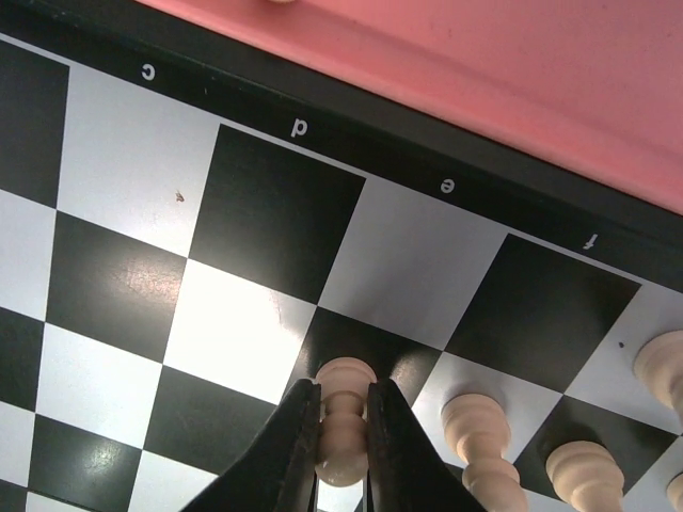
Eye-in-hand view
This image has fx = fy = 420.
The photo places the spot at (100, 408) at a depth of 114 millimetres.
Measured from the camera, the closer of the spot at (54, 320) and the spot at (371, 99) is the spot at (371, 99).
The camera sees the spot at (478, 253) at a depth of 89 millimetres.
